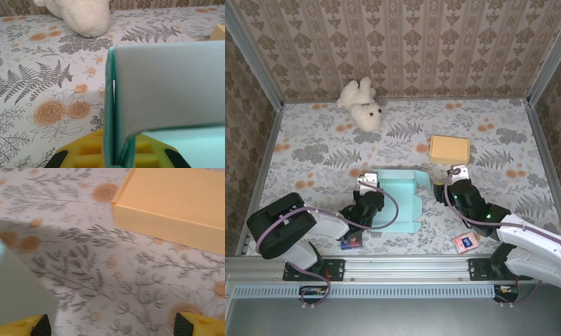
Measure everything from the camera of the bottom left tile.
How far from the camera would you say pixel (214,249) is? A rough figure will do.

It's roughly 23 cm from the lens.

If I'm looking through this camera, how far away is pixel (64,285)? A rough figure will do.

About 23 cm.

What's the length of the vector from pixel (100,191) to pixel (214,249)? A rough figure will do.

roughly 19 cm

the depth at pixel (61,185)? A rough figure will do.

Maybe 33 cm.

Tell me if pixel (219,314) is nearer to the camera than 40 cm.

Yes.

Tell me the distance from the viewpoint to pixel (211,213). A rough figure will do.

Depth: 22 cm.

